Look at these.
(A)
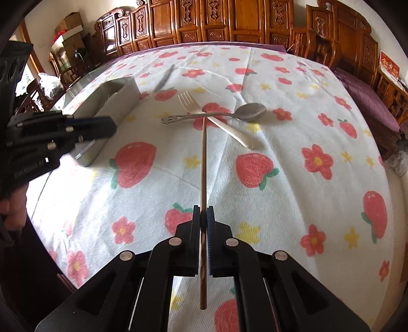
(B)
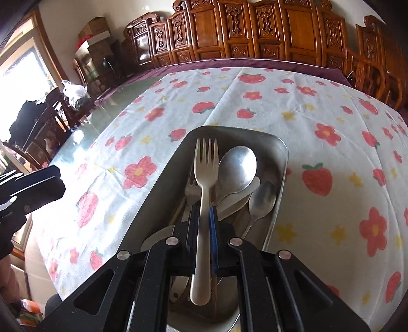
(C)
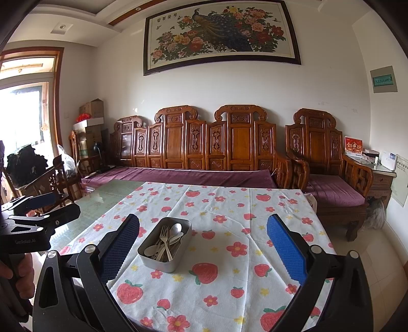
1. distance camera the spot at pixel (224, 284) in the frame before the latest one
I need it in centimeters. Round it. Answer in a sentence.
The distance from the camera to the spot at pixel (224, 284) in the frame before the latest one is 13 cm.
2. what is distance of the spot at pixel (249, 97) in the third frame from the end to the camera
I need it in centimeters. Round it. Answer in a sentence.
The camera sees the spot at pixel (249, 97) in the third frame from the end at a depth of 26 cm.
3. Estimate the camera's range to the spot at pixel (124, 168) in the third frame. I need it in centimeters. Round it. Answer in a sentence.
Looking through the camera, the spot at pixel (124, 168) in the third frame is about 178 cm away.
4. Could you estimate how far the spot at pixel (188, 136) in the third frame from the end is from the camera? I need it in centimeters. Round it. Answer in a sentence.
The camera sees the spot at pixel (188, 136) in the third frame from the end at a depth of 22 cm.
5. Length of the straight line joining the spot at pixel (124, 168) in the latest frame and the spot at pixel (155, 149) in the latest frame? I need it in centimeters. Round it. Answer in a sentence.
The straight-line distance between the spot at pixel (124, 168) in the latest frame and the spot at pixel (155, 149) in the latest frame is 49 cm.
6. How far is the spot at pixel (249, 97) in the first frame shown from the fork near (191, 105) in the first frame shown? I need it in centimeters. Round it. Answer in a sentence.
distance from the spot at pixel (249, 97) in the first frame shown to the fork near (191, 105) in the first frame shown is roughly 11 cm
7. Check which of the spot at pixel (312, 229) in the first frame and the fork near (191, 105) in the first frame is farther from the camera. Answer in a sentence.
Between the fork near (191, 105) in the first frame and the spot at pixel (312, 229) in the first frame, the one that lies farther from the camera is the fork near (191, 105) in the first frame.
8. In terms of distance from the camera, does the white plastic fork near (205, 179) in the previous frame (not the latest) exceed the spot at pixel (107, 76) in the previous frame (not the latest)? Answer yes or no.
no
